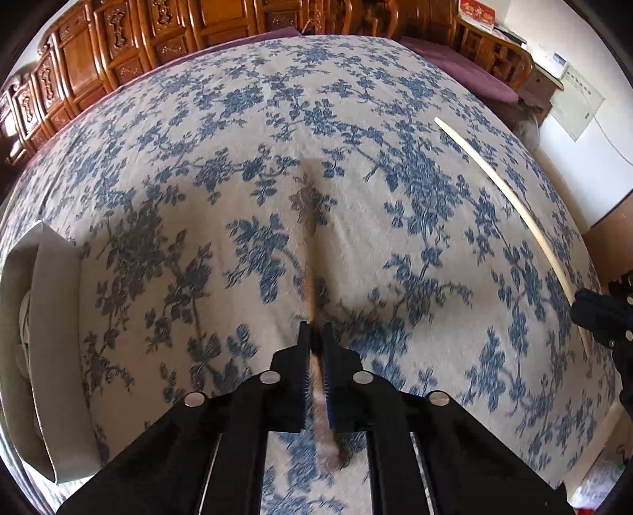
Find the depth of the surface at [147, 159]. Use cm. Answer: 19.1 cm
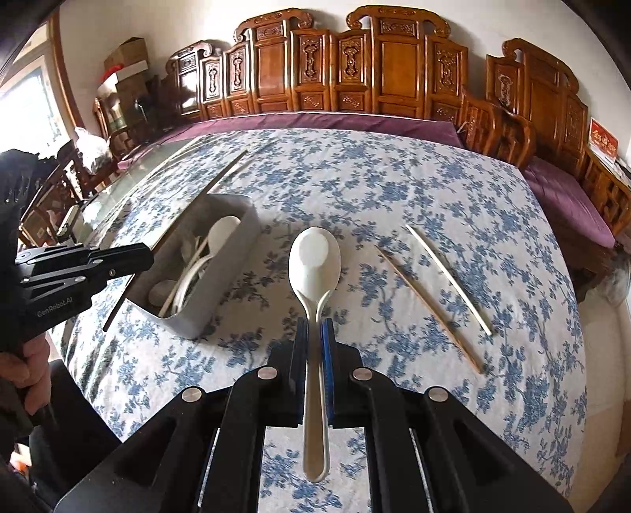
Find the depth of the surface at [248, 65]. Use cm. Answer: 105.7 cm
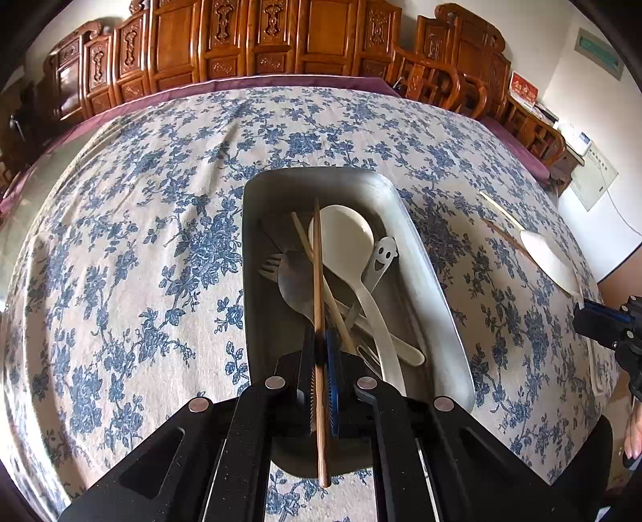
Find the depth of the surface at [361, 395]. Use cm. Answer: 7.5 cm
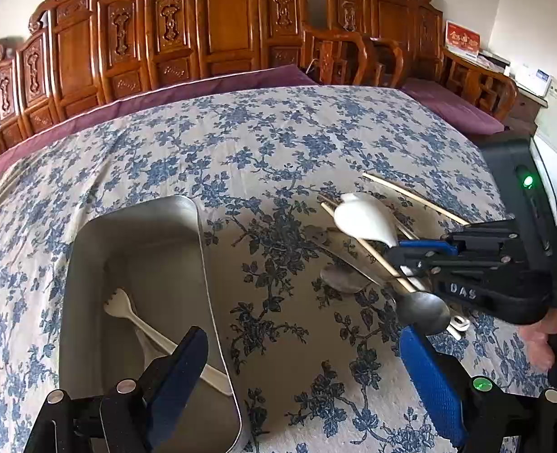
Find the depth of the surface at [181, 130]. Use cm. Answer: 44.7 cm
